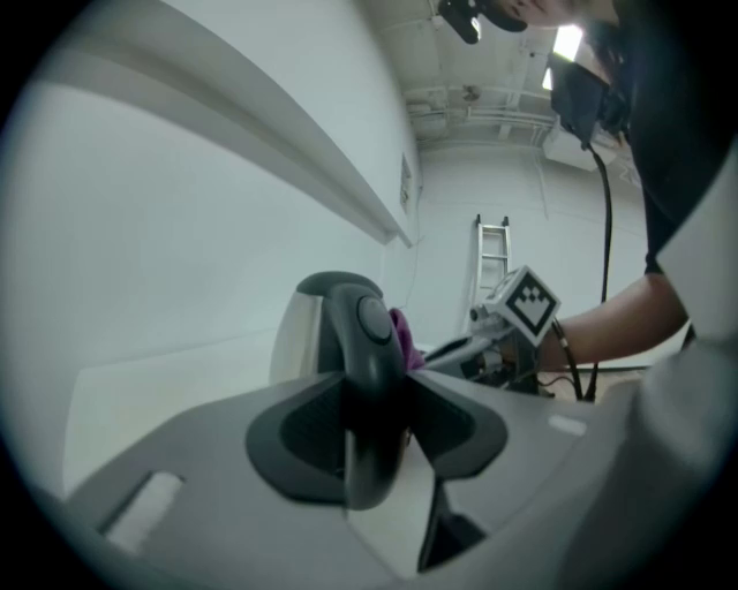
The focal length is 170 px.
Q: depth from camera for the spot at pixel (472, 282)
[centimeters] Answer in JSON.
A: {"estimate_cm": 178}
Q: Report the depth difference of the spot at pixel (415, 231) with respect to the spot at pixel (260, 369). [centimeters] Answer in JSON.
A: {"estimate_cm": 137}
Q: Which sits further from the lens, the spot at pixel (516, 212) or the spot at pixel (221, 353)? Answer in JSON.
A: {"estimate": "spot at pixel (516, 212)"}
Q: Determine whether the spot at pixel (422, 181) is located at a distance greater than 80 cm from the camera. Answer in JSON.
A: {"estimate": true}
